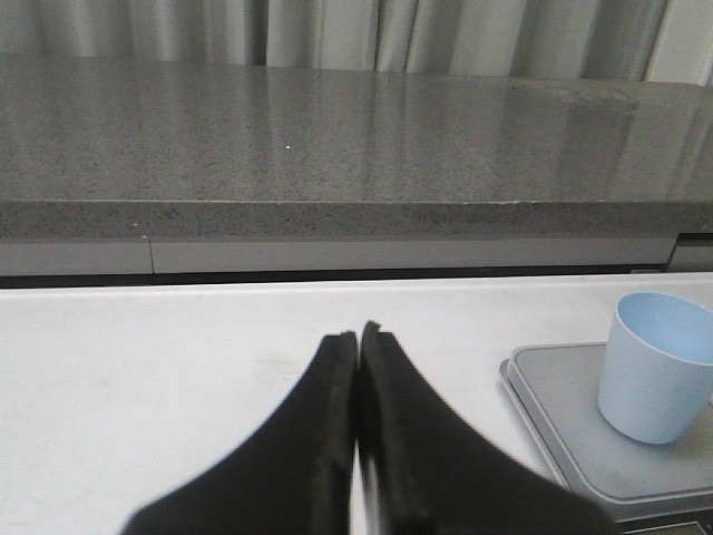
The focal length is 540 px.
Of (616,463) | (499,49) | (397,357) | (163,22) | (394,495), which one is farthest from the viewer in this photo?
(499,49)

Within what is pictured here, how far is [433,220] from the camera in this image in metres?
0.57

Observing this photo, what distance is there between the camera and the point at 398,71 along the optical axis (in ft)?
3.69

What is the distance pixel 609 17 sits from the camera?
115.0 cm

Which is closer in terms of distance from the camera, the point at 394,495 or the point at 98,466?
the point at 394,495

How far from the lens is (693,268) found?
672 millimetres

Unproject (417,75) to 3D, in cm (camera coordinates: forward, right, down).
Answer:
(111.1, 12.1, -33.9)

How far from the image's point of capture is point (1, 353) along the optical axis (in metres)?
0.46

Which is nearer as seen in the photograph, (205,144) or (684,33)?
(205,144)

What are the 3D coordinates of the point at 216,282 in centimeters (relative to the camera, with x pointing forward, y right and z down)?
(57.9, -14.9, 4.2)

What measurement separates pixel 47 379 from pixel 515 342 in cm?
40.6

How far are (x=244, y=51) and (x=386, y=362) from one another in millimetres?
1059

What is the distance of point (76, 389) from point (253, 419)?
14.3 cm

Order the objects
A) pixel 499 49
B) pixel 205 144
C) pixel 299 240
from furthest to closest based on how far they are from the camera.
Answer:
pixel 499 49
pixel 205 144
pixel 299 240

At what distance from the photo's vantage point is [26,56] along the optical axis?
1.01 meters

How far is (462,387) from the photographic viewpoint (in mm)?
463

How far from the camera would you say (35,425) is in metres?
0.40

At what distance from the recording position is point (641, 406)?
14.12 inches

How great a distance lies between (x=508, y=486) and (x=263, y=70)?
1.06 meters

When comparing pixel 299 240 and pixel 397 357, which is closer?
pixel 397 357

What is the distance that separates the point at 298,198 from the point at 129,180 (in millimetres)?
172

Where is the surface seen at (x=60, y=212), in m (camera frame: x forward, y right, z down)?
(0.506, -0.273, -0.028)

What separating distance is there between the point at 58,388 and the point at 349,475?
423mm
